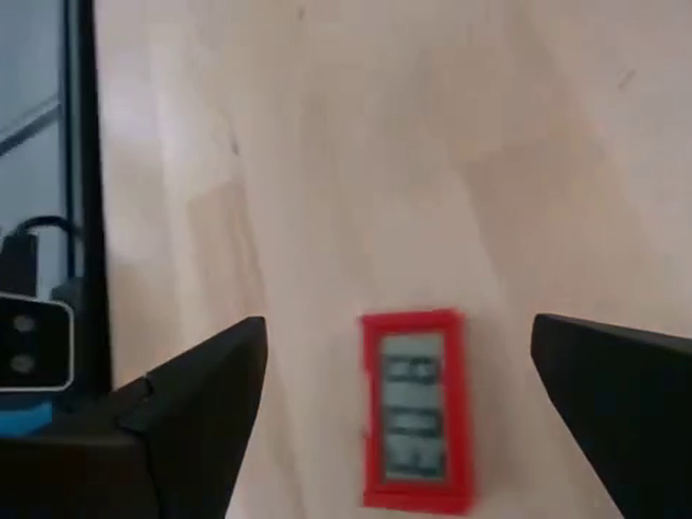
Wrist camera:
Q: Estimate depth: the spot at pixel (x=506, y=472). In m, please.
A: roughly 0.147 m
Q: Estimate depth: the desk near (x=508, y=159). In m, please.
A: roughly 0.171 m
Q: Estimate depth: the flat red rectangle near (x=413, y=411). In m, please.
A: roughly 0.152 m
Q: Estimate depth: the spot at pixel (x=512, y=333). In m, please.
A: roughly 0.156 m
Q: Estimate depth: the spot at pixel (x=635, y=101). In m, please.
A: roughly 0.156 m
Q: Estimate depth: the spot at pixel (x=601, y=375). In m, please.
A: roughly 0.081 m
